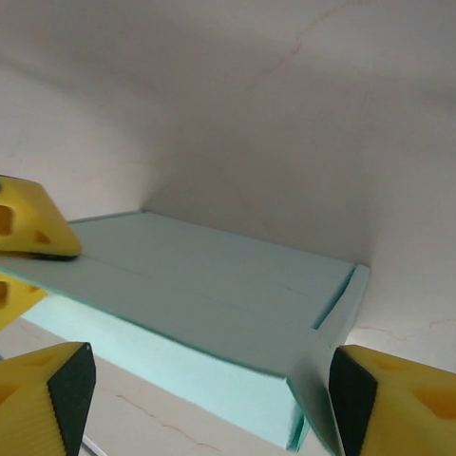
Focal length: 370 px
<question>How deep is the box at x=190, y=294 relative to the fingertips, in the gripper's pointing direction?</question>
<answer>1.3 inches</answer>
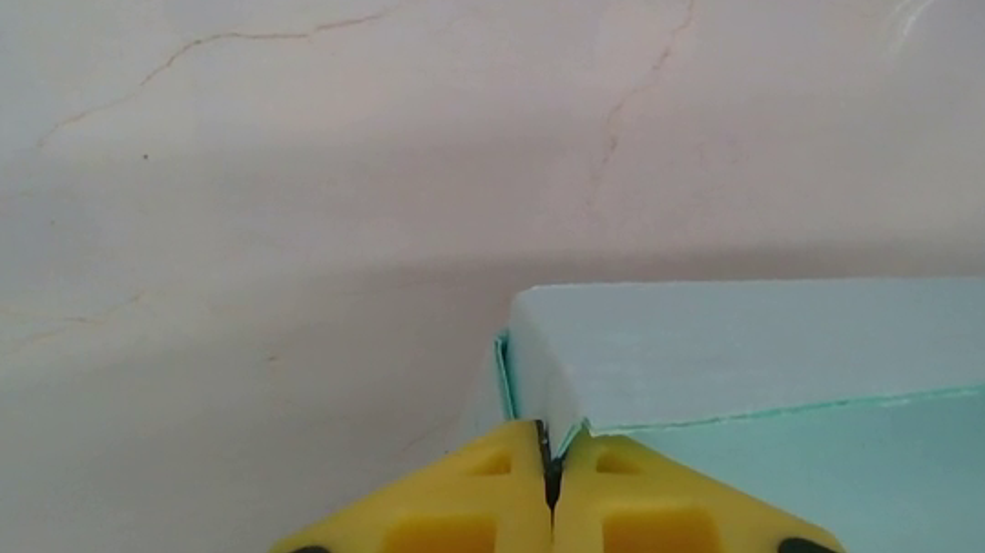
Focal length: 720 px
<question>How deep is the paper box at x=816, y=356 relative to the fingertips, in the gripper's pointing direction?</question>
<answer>0.7 inches</answer>
